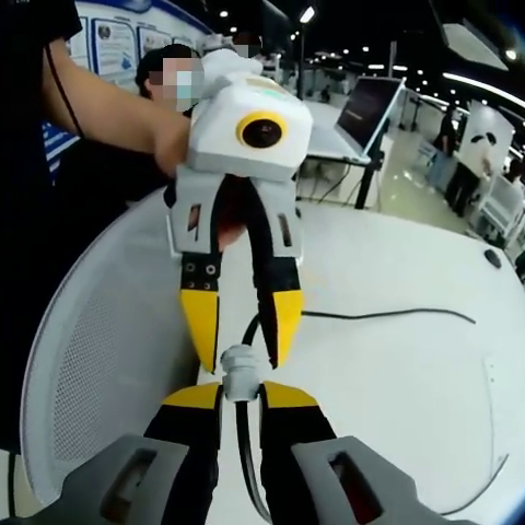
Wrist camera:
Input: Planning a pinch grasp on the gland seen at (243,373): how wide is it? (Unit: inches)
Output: 0.7 inches
